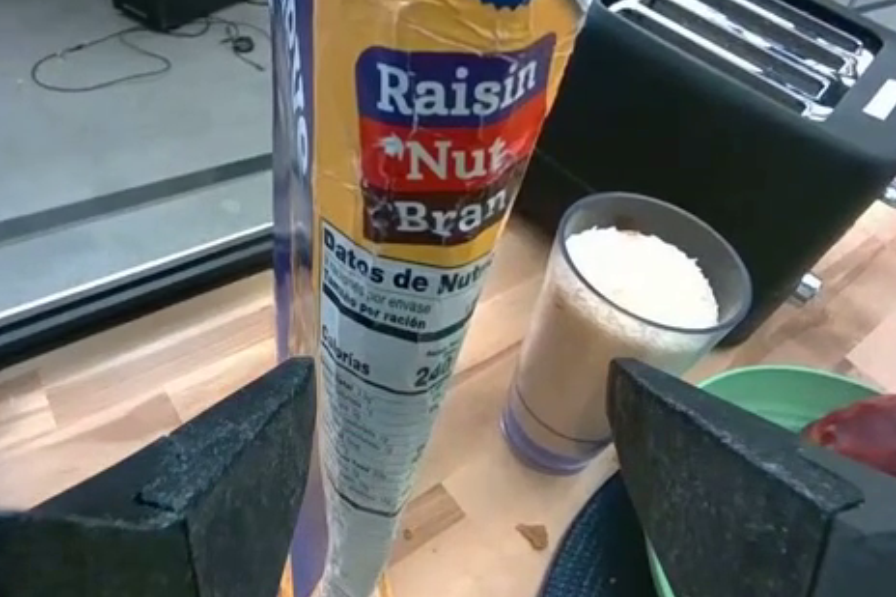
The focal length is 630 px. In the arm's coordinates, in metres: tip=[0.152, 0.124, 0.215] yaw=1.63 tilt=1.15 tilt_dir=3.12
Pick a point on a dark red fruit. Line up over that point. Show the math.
Dark red fruit: at (893, 431)
Spot straight below the gripper: (423, 489)
Gap right in the image: about 0.274 m
Gap up in the image: about 0.111 m
Image right, in the arm's axes = (cos(yaw), sin(yaw)) = (cos(1.63), sin(1.63)) = (-0.059, 0.998)
Image up, in the arm's axes = (-sin(yaw), cos(yaw)) = (-0.998, -0.059)
Move = gap right * image right + gap up * image up = 0.274 * (-0.059, 0.998) + 0.111 * (-0.998, -0.059) = (-0.127, 0.267) m
New position = tip + move = (0.152, 0.124) + (-0.127, 0.267) = (0.025, 0.391) m
Distance to move = sqrt((-0.127)^2 + 0.267^2) = 0.296 m
Lined up already (within 0.02 m)? 0.296 >= 0.02, so no
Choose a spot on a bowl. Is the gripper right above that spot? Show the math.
Bowl: at (790, 395)
Spot straight below the gripper: (423, 489)
Gap right in the image: about 0.264 m
Gap up in the image: about 0.160 m
Image right, in the arm's axes = (cos(yaw), sin(yaw)) = (cos(1.63), sin(1.63)) = (-0.059, 0.998)
Image up, in the arm's axes = (-sin(yaw), cos(yaw)) = (-0.998, -0.059)
Move = gap right * image right + gap up * image up = 0.264 * (-0.059, 0.998) + 0.160 * (-0.998, -0.059) = (-0.175, 0.254) m
New position = tip + move = (0.152, 0.124) + (-0.175, 0.254) = (-0.023, 0.378) m
Distance to move = sqrt((-0.175)^2 + 0.254^2) = 0.308 m
Lined up (within 0.02 m)? 0.308 >= 0.02, so no
